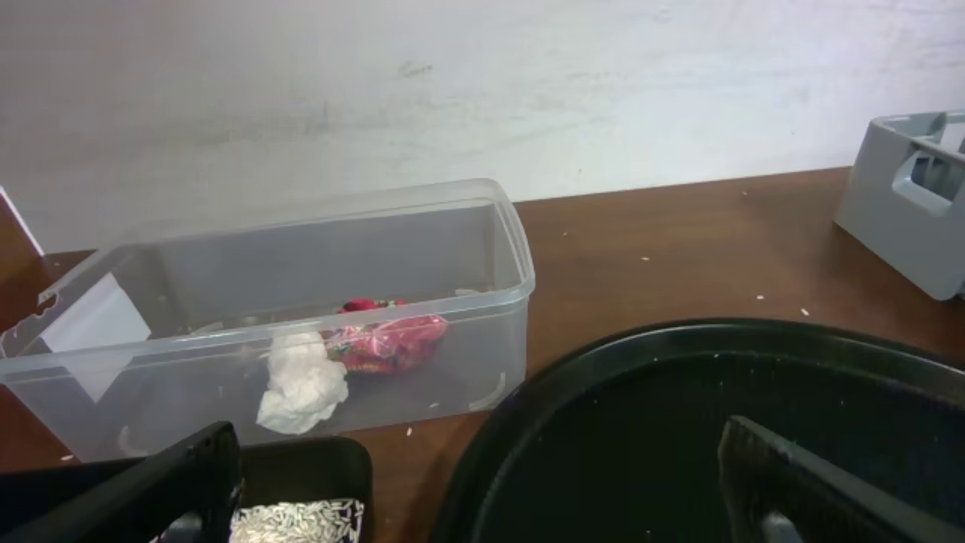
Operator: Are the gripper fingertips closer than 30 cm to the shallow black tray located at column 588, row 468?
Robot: Yep.
